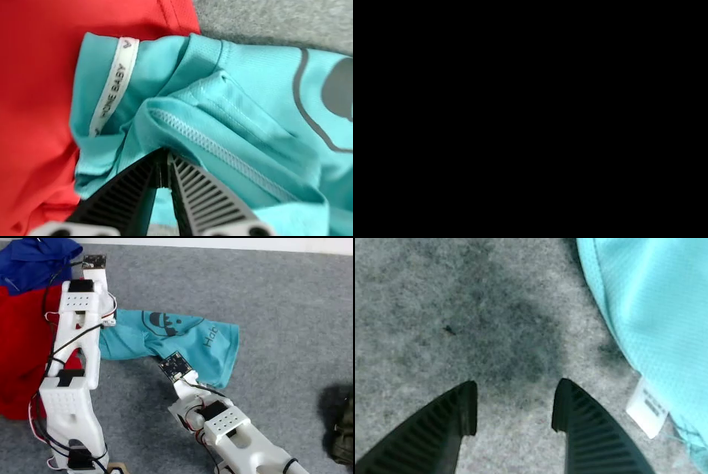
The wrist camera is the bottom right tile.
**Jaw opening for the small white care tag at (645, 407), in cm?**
1.2 centimeters

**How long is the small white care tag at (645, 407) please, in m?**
0.017 meters

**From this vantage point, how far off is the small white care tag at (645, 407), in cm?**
13.8 centimeters

